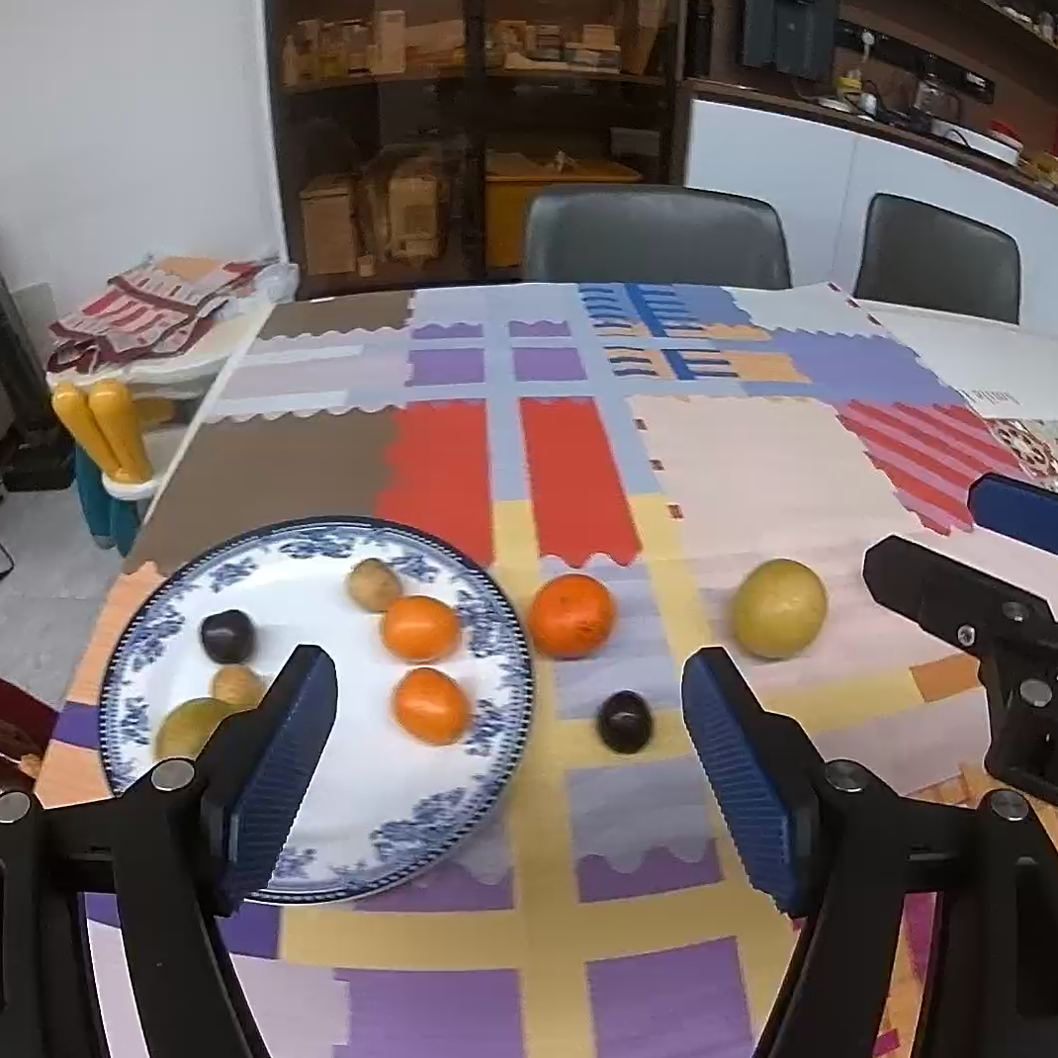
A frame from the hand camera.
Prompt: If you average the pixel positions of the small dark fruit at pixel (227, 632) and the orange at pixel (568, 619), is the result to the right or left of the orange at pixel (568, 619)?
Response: Left.

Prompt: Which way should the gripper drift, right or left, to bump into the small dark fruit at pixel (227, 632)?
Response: Left.

